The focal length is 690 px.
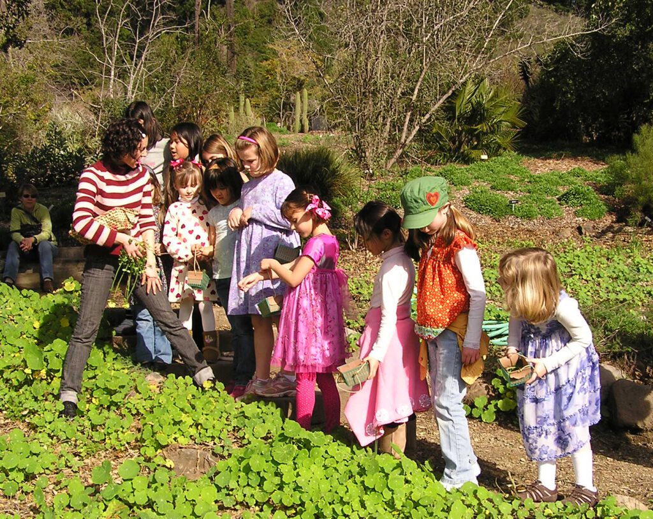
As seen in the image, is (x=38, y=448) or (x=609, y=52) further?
(x=609, y=52)

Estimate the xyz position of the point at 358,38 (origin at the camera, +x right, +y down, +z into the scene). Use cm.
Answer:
(46, -319, 997)

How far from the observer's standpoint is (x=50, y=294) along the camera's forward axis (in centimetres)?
570

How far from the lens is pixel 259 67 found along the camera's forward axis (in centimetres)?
2828

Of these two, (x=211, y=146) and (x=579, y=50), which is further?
(x=579, y=50)

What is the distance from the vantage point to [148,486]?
3324 millimetres

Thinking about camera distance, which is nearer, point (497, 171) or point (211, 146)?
point (211, 146)

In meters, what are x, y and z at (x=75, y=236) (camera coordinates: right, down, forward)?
(-1.43, -0.13, 3.93)

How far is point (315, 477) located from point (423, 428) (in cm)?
141

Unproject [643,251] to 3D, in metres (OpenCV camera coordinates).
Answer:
(3.77, -0.09, 8.20)

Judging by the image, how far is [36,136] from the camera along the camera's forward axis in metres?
13.9

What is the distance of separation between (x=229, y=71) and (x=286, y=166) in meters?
12.5

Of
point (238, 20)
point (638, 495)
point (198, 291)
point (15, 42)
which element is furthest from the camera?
point (238, 20)

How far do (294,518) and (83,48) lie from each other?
61.2 feet

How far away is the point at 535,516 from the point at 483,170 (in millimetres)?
9878

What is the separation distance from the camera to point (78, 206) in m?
3.91

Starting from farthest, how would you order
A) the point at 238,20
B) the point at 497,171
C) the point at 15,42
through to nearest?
1. the point at 238,20
2. the point at 497,171
3. the point at 15,42

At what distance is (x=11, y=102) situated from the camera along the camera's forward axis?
11477 millimetres

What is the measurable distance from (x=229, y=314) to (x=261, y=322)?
0.68 ft

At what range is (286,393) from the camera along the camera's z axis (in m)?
4.36

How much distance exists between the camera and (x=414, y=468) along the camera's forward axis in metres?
3.21

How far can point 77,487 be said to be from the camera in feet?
10.5

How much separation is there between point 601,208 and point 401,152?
3.16 m
